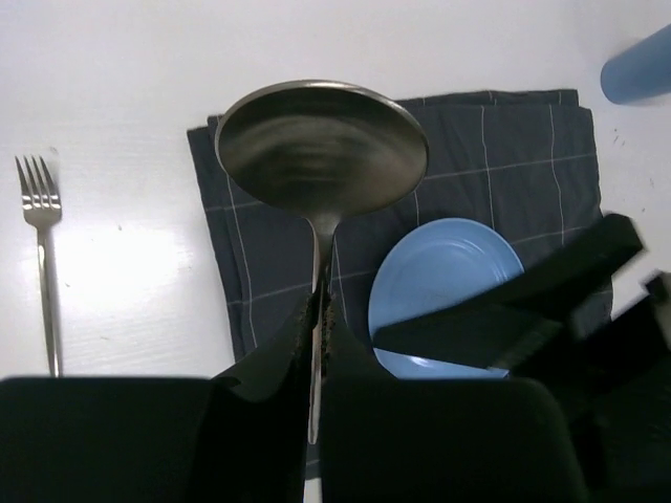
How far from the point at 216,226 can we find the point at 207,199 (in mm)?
27

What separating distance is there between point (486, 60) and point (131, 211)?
42.0 centimetres

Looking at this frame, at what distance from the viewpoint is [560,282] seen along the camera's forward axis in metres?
0.165

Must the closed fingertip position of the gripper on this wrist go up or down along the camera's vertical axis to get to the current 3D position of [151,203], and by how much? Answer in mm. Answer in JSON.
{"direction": "up", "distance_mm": 63}

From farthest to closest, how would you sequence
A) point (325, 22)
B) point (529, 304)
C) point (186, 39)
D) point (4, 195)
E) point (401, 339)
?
1. point (325, 22)
2. point (186, 39)
3. point (4, 195)
4. point (401, 339)
5. point (529, 304)

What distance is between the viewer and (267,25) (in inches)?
15.69

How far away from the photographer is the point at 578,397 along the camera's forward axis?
164 millimetres

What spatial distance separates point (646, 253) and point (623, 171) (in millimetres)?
118

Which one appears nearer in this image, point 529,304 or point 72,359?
point 529,304

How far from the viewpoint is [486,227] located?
448mm

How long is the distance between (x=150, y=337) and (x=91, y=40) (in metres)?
0.266

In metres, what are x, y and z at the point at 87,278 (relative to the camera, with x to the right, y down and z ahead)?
(-0.216, 0.020, 0.356)

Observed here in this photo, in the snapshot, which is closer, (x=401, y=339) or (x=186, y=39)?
(x=401, y=339)

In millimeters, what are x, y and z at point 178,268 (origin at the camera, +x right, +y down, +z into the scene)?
(-145, 12, 379)

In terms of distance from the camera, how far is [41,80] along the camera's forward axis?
34.3cm

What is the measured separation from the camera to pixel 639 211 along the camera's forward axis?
1.824ft

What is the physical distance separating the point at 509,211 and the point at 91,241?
0.437m

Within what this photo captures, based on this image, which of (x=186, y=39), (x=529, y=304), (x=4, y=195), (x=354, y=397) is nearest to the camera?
(x=354, y=397)

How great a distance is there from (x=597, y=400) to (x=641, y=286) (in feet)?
1.692

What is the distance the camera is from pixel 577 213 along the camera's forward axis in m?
0.515

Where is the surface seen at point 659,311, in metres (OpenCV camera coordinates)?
(0.116, 0.020, 0.146)

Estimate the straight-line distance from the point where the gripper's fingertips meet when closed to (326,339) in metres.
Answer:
0.048

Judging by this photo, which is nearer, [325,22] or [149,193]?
[149,193]

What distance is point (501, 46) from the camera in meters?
0.483

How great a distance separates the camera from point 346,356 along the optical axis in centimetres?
9.0

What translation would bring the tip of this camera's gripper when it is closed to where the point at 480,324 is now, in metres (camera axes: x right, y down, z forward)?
(0.073, 0.015, 0.040)

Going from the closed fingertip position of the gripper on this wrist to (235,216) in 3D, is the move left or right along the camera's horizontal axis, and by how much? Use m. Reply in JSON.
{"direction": "left", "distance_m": 0.088}
